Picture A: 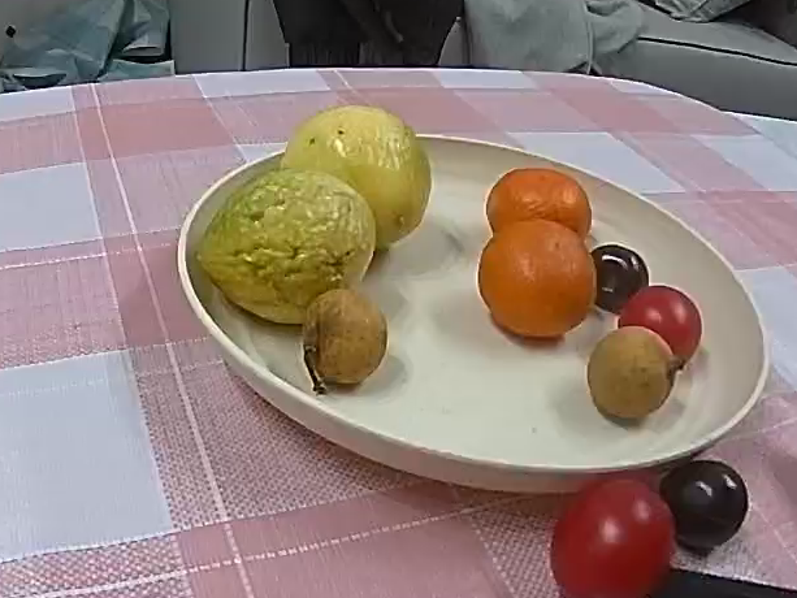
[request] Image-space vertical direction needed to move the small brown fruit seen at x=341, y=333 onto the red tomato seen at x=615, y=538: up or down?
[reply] down
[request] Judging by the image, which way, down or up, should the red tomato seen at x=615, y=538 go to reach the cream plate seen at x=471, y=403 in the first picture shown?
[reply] up
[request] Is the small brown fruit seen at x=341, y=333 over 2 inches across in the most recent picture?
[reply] no
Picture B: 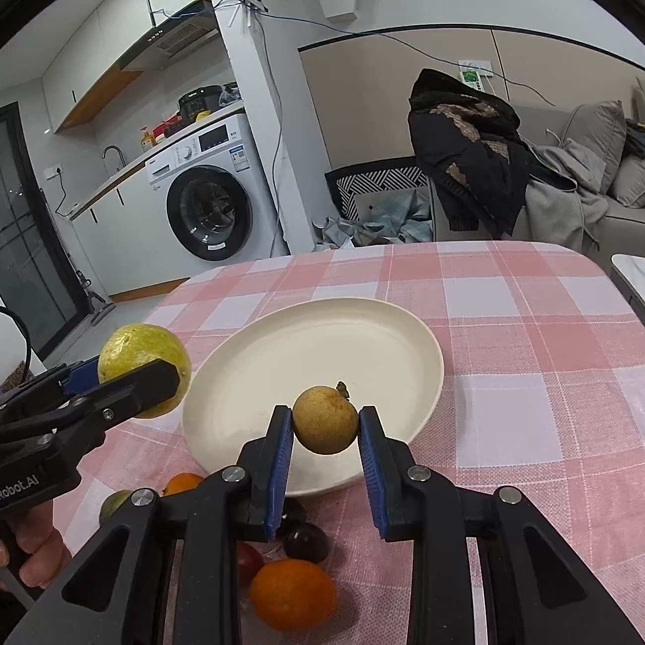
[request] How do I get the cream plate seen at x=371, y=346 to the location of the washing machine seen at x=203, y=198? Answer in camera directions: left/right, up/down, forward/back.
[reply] left by 26.6 inches, then up by 30.2 inches, then forward by 44.7 inches
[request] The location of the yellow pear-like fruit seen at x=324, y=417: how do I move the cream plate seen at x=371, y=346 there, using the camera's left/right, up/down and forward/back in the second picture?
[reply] left by 1.5 inches, then down by 1.0 inches, then back by 5.6 inches
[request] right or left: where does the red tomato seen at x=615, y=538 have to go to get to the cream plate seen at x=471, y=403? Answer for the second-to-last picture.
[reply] left
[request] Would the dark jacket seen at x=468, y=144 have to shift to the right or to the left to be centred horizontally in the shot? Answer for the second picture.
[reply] left
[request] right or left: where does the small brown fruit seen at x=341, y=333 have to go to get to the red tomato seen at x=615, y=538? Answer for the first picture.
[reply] right
